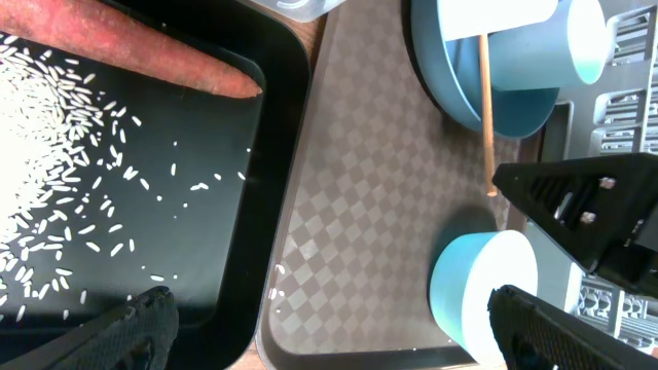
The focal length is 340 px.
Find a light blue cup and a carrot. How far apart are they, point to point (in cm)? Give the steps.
Light blue cup: pixel (485, 261), depth: about 27.4 cm
Carrot: pixel (83, 27), depth: about 14.1 cm
Gap across the image: about 26.7 cm
Depth gap = 27.4 - 14.1 = 13.3 cm
Straight-line distance = sqrt(gap across the image^2 + depth gap^2) = sqrt(26.7^2 + 13.3^2) = 29.8 cm
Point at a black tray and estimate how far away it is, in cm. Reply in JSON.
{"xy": [220, 124], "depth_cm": 19.5}
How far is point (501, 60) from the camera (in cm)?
30.6
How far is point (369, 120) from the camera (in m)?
0.259
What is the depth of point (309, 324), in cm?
23.7
